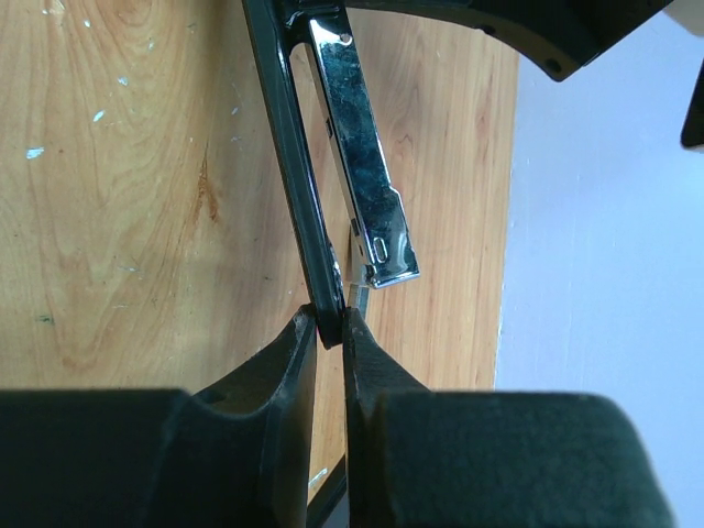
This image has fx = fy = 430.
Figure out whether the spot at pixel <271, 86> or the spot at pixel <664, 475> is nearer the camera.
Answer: the spot at pixel <271, 86>
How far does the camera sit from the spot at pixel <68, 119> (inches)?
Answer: 4.6 inches
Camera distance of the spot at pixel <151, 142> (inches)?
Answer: 5.4 inches
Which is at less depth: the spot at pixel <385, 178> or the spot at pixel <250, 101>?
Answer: the spot at pixel <385, 178>
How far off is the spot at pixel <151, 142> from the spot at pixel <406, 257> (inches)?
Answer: 3.6 inches
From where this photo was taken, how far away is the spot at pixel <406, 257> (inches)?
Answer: 5.5 inches
